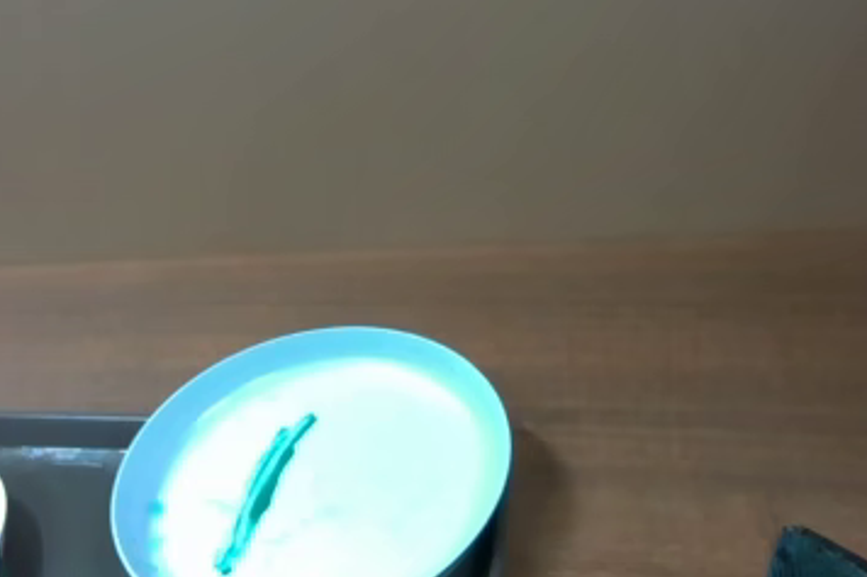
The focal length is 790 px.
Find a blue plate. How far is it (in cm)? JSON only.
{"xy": [308, 493], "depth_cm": 36.6}
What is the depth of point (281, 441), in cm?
39.4
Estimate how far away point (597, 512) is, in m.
0.351
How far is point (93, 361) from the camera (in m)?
0.542
